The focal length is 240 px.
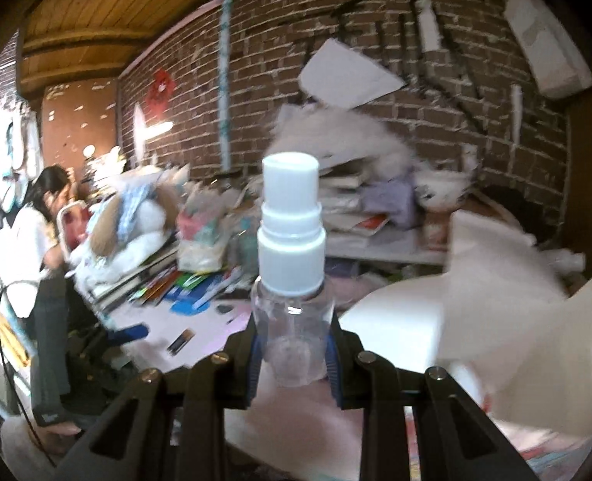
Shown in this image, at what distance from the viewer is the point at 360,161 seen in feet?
1.682

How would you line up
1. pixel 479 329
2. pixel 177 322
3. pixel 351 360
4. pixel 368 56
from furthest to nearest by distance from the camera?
pixel 368 56
pixel 177 322
pixel 479 329
pixel 351 360

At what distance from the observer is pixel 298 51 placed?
606 millimetres

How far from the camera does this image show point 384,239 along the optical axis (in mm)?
375

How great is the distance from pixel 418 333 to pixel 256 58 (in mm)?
943

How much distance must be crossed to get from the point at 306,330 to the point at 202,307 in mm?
349

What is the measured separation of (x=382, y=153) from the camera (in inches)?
18.15

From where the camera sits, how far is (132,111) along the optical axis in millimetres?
1136

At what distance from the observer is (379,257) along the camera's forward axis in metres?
0.361

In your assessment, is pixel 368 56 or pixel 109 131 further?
pixel 109 131

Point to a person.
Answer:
[43, 221]

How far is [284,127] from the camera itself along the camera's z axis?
61.1 cm

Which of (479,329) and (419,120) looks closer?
(479,329)

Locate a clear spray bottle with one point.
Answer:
(292, 298)

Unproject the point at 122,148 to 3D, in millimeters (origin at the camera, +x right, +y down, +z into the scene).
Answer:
(-1285, -705, 1321)

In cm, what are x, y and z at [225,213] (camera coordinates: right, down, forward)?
(-18.8, -7.3, 61.6)

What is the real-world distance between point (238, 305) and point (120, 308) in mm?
246

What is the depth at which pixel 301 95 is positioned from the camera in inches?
26.17

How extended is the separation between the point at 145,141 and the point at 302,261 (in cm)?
155.3
